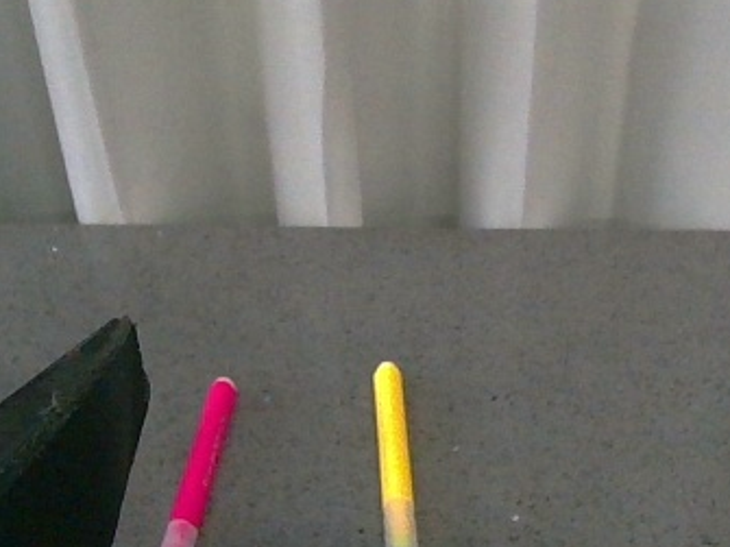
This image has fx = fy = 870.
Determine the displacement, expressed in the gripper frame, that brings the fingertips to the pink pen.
left: 118 millimetres, then down: 288 millimetres, then forward: 199 millimetres
